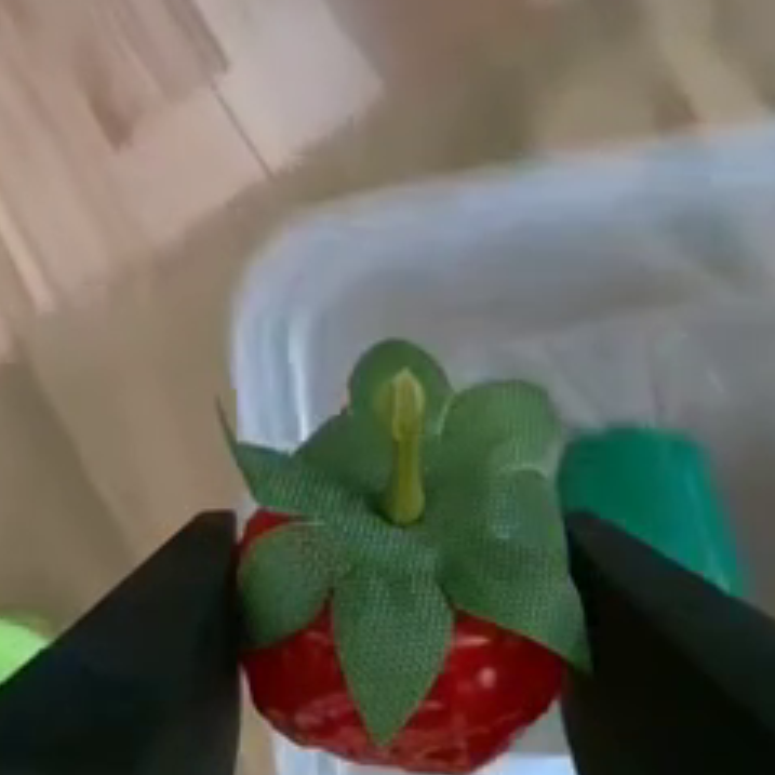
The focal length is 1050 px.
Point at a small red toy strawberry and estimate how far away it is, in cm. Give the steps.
Pixel: (406, 591)
Opposite edges: (240, 566), (567, 551)
Apparent span = sqrt((567 - 240)^2 + (566 - 551)^2) = 327 px
True span ≈ 2.9 cm
Depth = focal length * true span / apparent span = 1050 * 2.9 / 327 = 9.3 cm
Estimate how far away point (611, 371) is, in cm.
26.2
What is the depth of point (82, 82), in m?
0.31
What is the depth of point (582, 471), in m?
0.23
